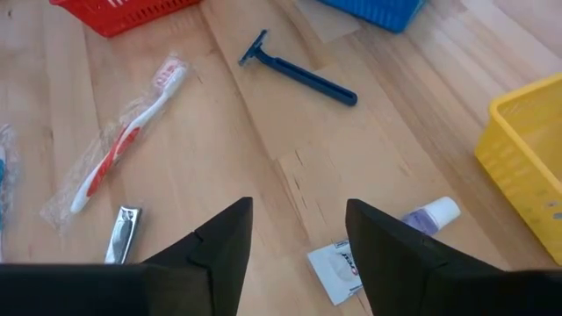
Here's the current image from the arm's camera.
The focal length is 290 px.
Which side of the sachet at pixel (334, 269), right or left, should a spoon go if it must sit between the sachet at pixel (334, 269) and the mini tube at pixel (421, 215) in the picture?
A. right
B. left
A
The wrapped red toothbrush at pixel (127, 140) would linger in the frame longest under a pan in which direction, left or right?
A. right
B. left
B
In the camera view, which side of the wrapped red toothbrush at pixel (127, 140), left or right, faces away from the gripper?
A. right
B. left
B
Which side of the mini tube at pixel (421, 215) is its near side to the gripper, right or left, as the camera sees it?
A. left
B. right
A
If you slide a card upward over the picture from the bottom, which of the wrapped red toothbrush at pixel (127, 140) or the blue razor at pixel (299, 75) disappears later?
A. the blue razor
B. the wrapped red toothbrush
A
If the gripper ignored the item closer to the image's top edge, which of the blue razor at pixel (299, 75) or the wrapped red toothbrush at pixel (127, 140) would it pick?
A. the wrapped red toothbrush
B. the blue razor
A
